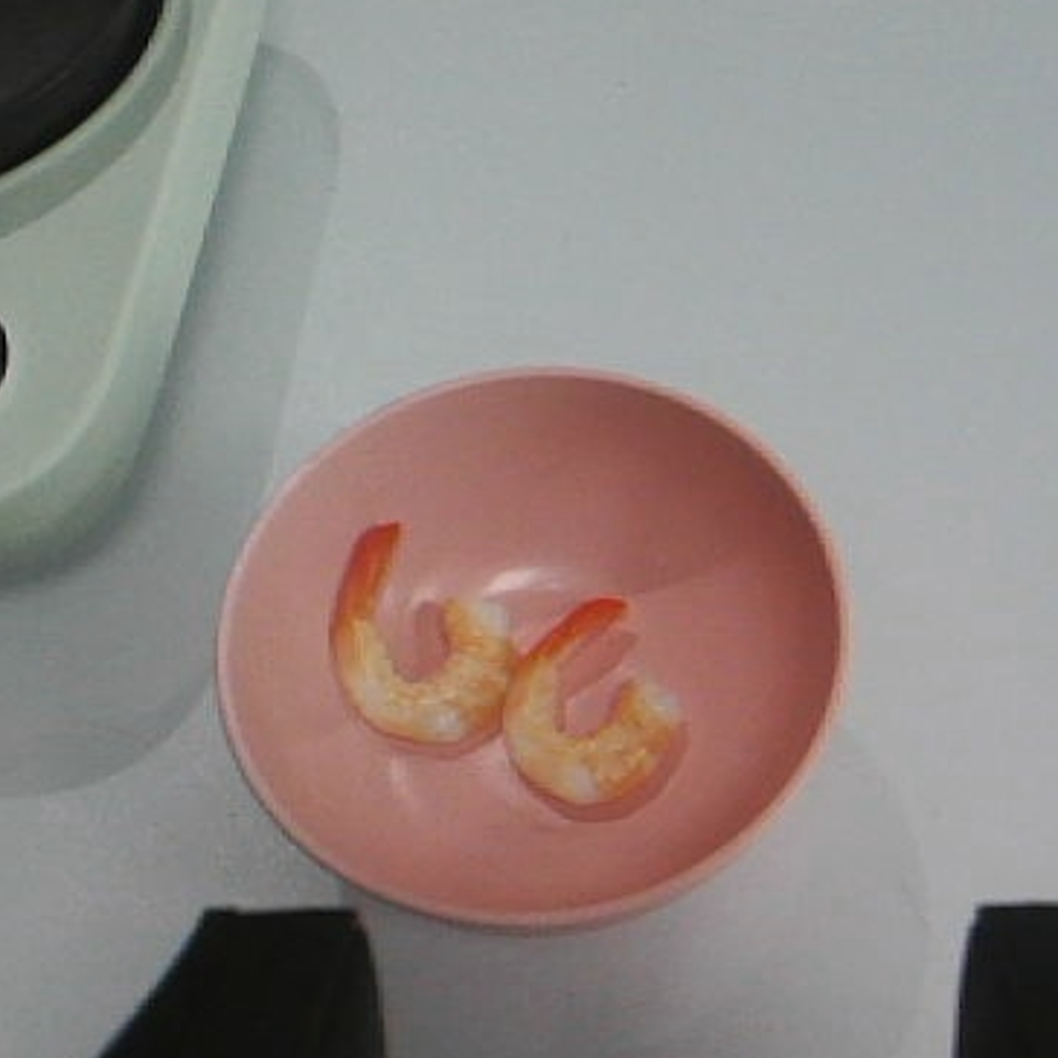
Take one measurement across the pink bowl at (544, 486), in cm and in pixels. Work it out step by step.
Physical span ~ 13.1 cm
Edges: (219, 648), (844, 648)
Span in pixels = 844 - 219 = 625 px
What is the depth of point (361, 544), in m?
0.341
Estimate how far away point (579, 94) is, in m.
0.467
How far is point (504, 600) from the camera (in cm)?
35.7
